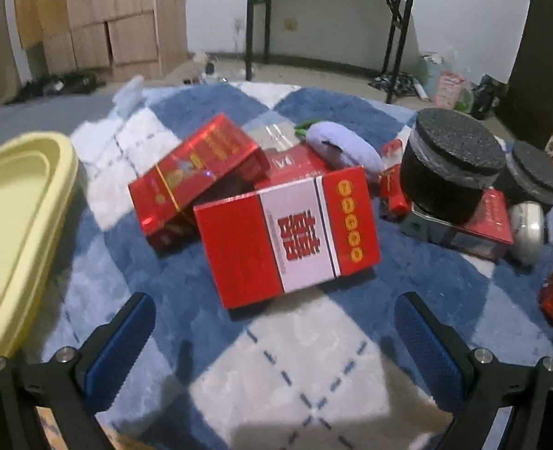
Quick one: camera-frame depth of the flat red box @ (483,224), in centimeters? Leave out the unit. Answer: 16.7
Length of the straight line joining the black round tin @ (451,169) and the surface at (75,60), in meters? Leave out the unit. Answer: 2.327
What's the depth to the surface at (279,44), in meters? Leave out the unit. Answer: 1.714
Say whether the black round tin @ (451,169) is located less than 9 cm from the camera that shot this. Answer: No.
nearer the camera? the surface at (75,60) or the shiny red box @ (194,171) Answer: shiny red box @ (194,171)
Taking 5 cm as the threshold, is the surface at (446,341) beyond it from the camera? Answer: Yes.
